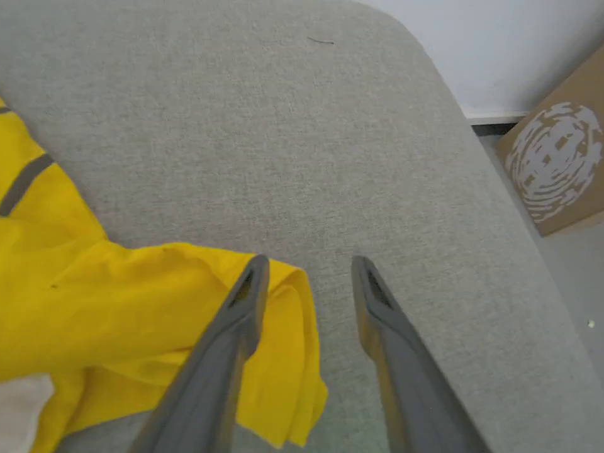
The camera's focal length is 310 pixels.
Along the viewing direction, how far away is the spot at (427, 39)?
0.438 meters.
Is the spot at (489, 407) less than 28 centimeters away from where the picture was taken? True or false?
True.
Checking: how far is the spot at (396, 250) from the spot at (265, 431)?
0.102 meters.
